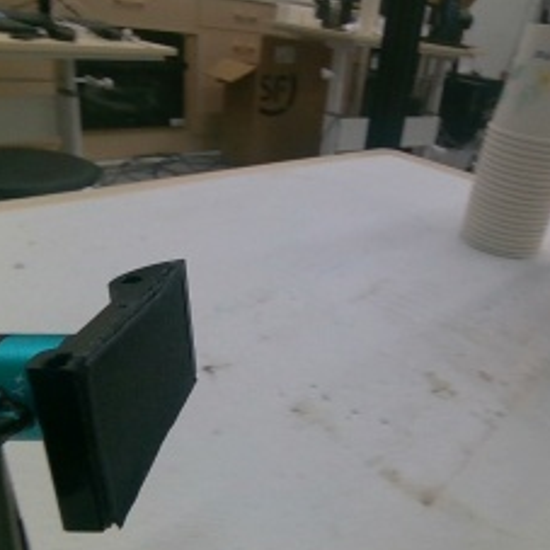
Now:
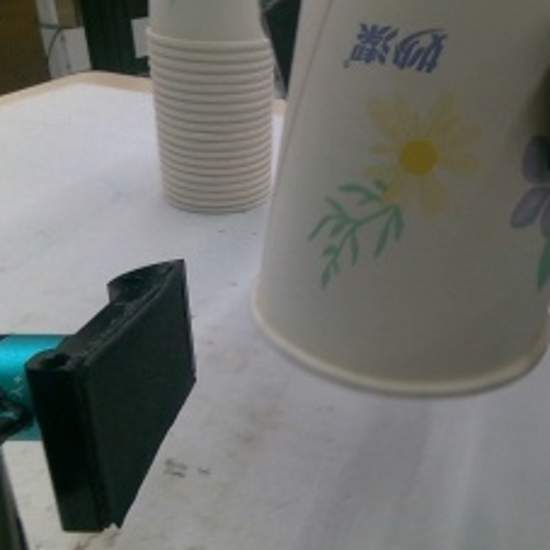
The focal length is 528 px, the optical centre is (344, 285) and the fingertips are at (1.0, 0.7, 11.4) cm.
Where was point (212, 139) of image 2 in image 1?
[516, 202]
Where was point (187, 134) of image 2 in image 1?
[499, 195]
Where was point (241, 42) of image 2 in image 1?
out of view
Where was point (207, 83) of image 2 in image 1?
[525, 164]
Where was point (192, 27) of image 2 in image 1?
[527, 126]
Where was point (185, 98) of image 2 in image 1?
[506, 171]
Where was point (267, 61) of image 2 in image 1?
out of view
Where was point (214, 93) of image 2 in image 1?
[527, 171]
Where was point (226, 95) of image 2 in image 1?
[535, 174]
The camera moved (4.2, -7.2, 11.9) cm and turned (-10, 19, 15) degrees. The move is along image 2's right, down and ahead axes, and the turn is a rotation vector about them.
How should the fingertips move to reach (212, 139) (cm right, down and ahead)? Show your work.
Same point in image 1: (516, 202)
Lens distortion: small
Corrected for the turn = (516, 202) rotated by (10, -19, -15) degrees = (301, 90)
Parallax in x = 301 − 212 = 89 px
Pixels from centre = 301 − 344 = -43 px
Depth = (focal length × move right − pixels from centre × move ahead) / parallax = (528 × 4.2 − (-43) × 11.9) / 89 = (2217.6 − (-511.7)) / 89 = 2729.3 / 89 = 30.7 cm
Right of the camera = (x − centre x) × depth / focal length = (212 − 344) × 30.7 / 528 = -7.7 cm
Down from the camera = (y − centre y) × depth / focal length = (139 − 285) × 30.7 / 528 = -8.5 cm
From the fingertips = (right, down, depth) − fingertips = (-7.7, -8.5, 30.7) − (1.0, 0.7, 11.4) = (-8.7, -9.2, 19.3) cm
Between the fingers? no
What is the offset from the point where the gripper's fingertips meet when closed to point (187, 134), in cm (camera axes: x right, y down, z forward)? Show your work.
Same point in image 1: (499, 195)
Lens distortion: small
Corrected for the turn = (499, 195) rotated by (10, -19, -15) degrees = (283, 86)
Parallax in x = 283 − 187 = 96 px
Pixels from centre = 283 − 344 = -61 px
Depth = (focal length × move right − pixels from centre × move ahead) / parallax = (528 × 4.2 − (-61) × 11.9) / 96 = (2217.6 − (-725.9)) / 96 = 2943.5 / 96 = 30.7 cm
Right of the camera = (x − centre x) × depth / focal length = (187 − 344) × 30.7 / 528 = -9.1 cm
Down from the camera = (y − centre y) × depth / focal length = (134 − 285) × 30.7 / 528 = -8.8 cm
From the fingertips = (right, down, depth) − fingertips = (-9.1, -8.8, 30.7) − (1.0, 0.7, 11.4) = (-10.1, -9.5, 19.3) cm
Between the fingers? no
